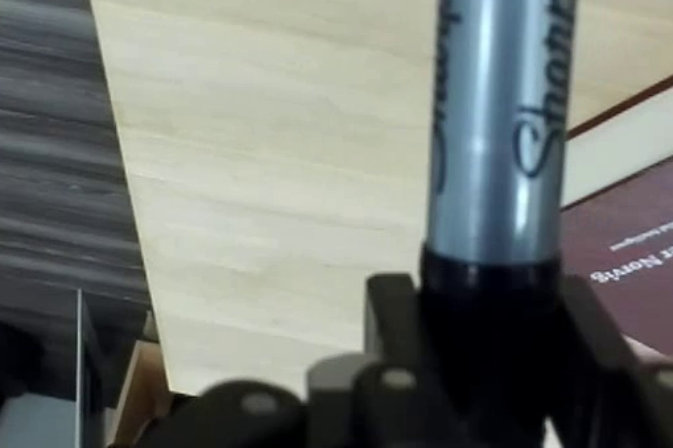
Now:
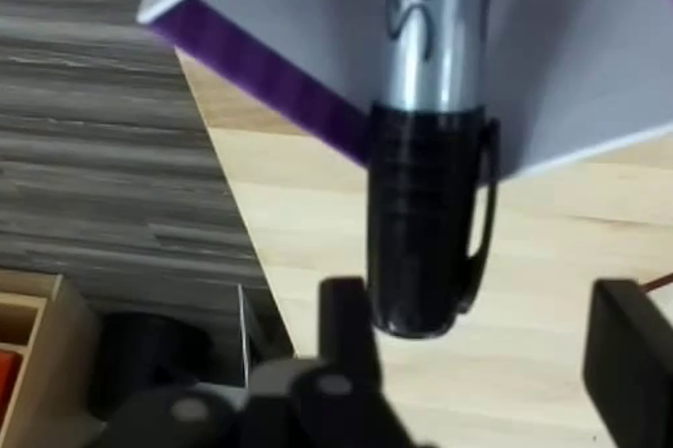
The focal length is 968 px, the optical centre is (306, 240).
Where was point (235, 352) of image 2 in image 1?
[68, 362]
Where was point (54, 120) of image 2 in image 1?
out of view
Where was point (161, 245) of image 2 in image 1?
out of view
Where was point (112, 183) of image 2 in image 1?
out of view
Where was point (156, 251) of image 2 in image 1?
out of view
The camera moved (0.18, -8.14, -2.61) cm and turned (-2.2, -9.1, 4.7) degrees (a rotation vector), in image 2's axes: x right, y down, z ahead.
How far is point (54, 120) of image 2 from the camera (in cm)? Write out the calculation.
Same point in image 1: out of view, so can't triangulate
Depth ~ 249.4 cm
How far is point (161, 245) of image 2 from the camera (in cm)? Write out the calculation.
Same point in image 1: out of view, so can't triangulate
Depth ~ 315.4 cm
